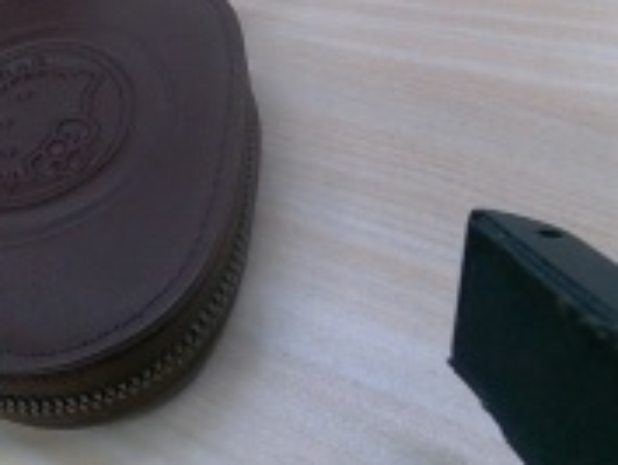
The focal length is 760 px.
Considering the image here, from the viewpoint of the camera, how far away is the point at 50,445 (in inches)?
5.78

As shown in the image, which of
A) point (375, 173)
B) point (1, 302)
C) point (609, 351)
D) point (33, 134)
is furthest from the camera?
point (375, 173)

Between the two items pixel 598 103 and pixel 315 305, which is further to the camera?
pixel 598 103

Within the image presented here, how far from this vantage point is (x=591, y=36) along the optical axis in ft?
0.629

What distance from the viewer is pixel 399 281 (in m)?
0.162

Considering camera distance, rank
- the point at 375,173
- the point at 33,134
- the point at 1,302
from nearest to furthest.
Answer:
the point at 1,302 → the point at 33,134 → the point at 375,173

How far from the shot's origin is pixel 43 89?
0.161 metres

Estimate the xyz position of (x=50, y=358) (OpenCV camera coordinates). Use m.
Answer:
(-0.045, 0.022, 0.126)

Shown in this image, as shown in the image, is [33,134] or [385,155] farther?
[385,155]

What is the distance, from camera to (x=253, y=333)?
6.20 inches

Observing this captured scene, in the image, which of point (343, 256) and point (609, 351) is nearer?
point (609, 351)

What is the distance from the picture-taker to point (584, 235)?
0.165 m

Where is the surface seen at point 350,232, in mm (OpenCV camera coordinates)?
(8, 0, 169)

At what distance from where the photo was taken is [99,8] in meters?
0.175

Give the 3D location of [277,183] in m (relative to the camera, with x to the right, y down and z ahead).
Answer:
(-0.008, -0.011, 0.176)

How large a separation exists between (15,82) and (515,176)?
0.112 meters

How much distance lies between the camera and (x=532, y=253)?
0.306ft

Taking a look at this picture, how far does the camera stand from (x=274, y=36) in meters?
0.200

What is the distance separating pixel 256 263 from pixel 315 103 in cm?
4.6

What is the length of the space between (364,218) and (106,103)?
2.41 inches

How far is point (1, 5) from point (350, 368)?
0.404 ft

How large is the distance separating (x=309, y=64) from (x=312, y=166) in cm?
3.2
